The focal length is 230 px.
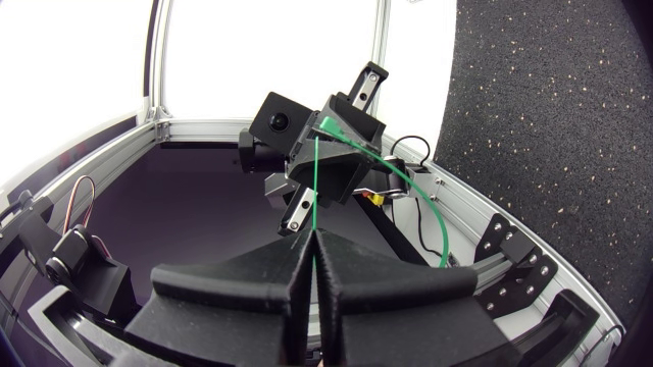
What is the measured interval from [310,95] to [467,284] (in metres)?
0.772

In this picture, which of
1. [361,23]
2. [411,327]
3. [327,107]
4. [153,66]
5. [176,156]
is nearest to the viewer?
[411,327]

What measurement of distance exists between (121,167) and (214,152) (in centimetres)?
241.6

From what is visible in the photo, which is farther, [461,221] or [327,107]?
[461,221]

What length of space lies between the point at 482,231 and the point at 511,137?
17.5 cm

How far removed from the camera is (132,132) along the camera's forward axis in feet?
1.554

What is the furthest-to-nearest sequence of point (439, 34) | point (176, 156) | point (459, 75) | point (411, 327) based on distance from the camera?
point (176, 156), point (439, 34), point (459, 75), point (411, 327)

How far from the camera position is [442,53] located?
447 mm

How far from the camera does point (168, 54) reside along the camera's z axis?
581 millimetres

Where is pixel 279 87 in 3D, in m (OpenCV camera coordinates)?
(-0.125, -0.279, 0.721)

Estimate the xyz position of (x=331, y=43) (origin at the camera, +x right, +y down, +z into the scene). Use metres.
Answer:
(0.047, -0.434, 0.696)

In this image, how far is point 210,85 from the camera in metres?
0.663

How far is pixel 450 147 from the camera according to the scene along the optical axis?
442 millimetres

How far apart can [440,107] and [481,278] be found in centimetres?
40.7

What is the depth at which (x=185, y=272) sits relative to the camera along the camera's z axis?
40 millimetres

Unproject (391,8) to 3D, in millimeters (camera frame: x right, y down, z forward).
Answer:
(258, -569, 630)

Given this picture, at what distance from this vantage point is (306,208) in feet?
0.620

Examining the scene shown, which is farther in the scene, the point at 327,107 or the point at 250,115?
the point at 250,115

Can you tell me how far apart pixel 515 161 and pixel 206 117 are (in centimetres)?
79.8

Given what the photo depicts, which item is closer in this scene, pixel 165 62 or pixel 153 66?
pixel 153 66

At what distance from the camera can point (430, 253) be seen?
1.635ft

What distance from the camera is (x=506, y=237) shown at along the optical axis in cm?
26.5

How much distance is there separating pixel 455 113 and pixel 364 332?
50.4cm
